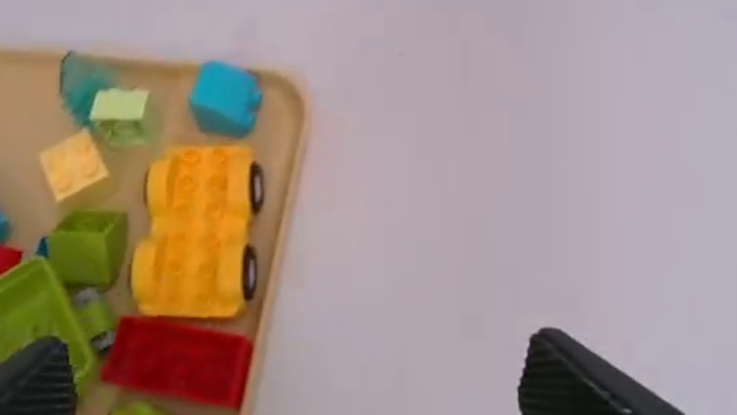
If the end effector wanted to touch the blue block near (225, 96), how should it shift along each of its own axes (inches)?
The fingertips will meet the blue block near (225, 96) after a gripper-frame move of 1.6 in left, 2.3 in down and 10.3 in forward.
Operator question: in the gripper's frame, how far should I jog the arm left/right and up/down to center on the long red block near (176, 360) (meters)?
Move the gripper 0.056 m left and 0.144 m down.
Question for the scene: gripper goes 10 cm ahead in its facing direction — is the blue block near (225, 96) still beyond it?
yes
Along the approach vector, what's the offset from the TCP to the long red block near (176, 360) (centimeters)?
14.2 cm in the pointing direction.
